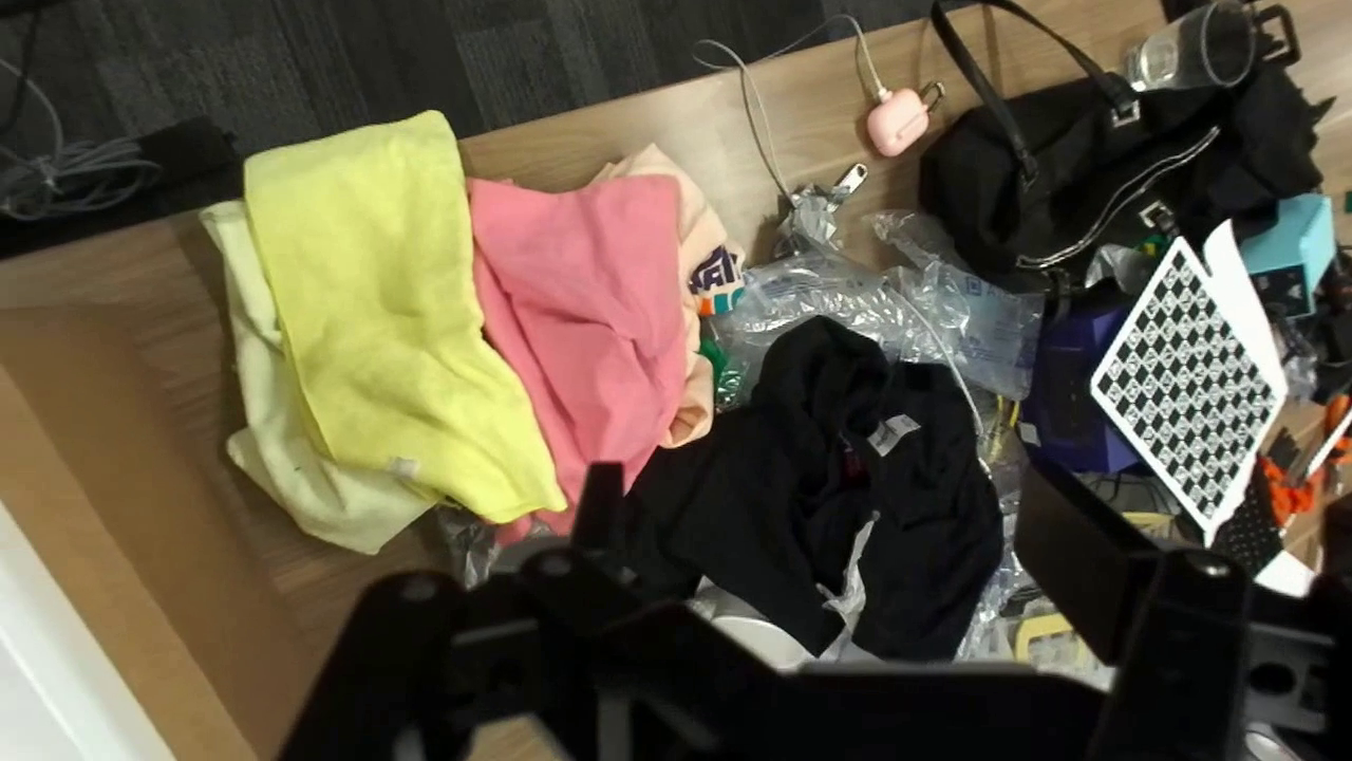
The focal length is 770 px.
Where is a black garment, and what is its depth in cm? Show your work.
Location: (802, 477)
Edge pixels: (774, 625), (884, 354)
Size in pixels = √((884 - 774)² + (625 - 354)²) = 292 px
Physical size ≈ 25.0 cm
Distance from the camera = focal length · physical size / size in pixels = 770 · 25.0 / 292 = 65.9 cm
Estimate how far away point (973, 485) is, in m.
0.78
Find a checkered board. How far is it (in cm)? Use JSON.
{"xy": [1195, 391], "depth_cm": 86.2}
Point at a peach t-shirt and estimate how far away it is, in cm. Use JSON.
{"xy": [692, 210], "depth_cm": 65.4}
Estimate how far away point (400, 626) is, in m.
0.10
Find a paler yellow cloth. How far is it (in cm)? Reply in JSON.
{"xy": [307, 496], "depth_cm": 56.1}
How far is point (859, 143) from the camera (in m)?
0.80
